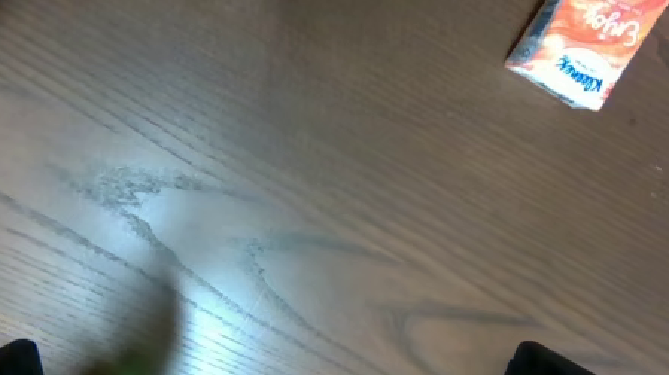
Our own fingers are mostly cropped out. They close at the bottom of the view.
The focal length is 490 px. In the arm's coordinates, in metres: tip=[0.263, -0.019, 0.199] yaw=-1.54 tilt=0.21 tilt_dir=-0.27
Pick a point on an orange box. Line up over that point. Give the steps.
Orange box: at (586, 33)
Spot straight below the gripper: (250, 162)
Error right in the image ~ 0.178 m
Error up in the image ~ 0.078 m
Image right, in the arm's axes = (cos(yaw), sin(yaw)) = (cos(-1.54), sin(-1.54)) = (0.031, -1.000)
Image up, in the arm's axes = (-sin(yaw), cos(yaw)) = (1.000, 0.031)
Move = error right * image right + error up * image up = 0.178 * (0.031, -1.000) + 0.078 * (1.000, 0.031) = (0.084, -0.176) m
Goal = tip + move = (0.263, -0.019) + (0.084, -0.176) = (0.347, -0.195) m
Distance to move = sqrt(0.084**2 + (-0.176)**2) = 0.195 m
Lined up to begin with (within 0.02 m)? 0.195 >= 0.02, so no
